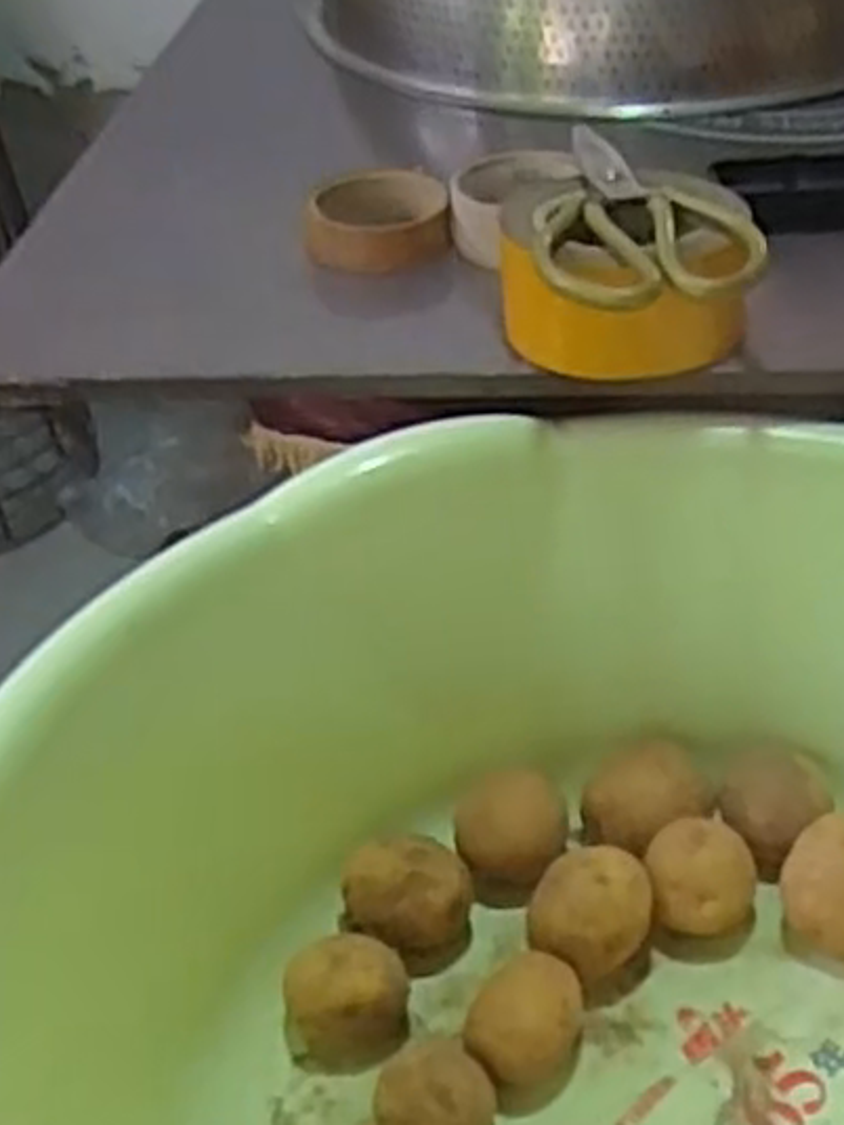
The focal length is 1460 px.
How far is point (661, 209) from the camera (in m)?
0.711
